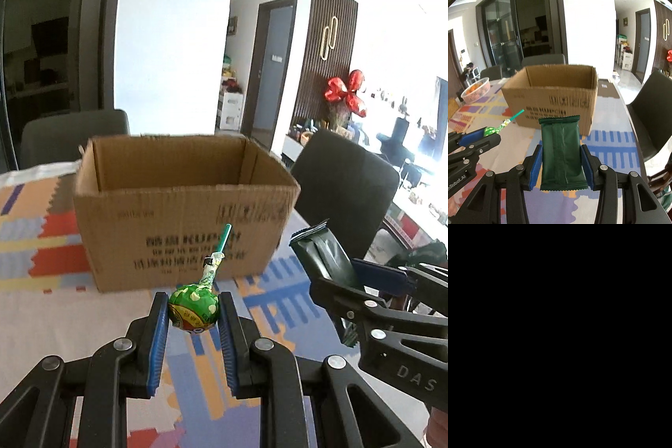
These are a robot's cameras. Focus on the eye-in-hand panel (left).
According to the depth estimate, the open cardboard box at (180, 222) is 23cm from the camera.
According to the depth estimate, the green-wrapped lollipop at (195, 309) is 10cm from the camera.
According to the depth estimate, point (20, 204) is 38cm from the camera.
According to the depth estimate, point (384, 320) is 10cm from the camera.
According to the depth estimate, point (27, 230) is 33cm from the camera.
